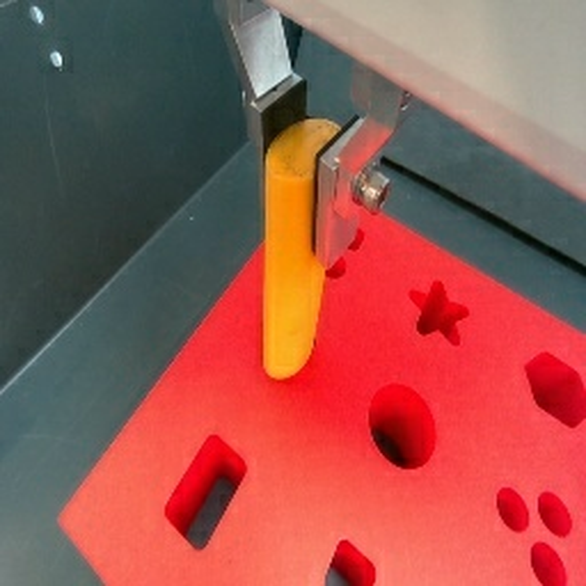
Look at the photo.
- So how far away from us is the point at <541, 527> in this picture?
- It's 0.164 metres away.
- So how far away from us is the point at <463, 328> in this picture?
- It's 0.215 metres away.
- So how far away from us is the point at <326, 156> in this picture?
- It's 0.115 metres away.
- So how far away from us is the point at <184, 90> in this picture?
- It's 0.300 metres away.
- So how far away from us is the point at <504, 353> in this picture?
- It's 0.208 metres away.
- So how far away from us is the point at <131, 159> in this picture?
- It's 0.276 metres away.
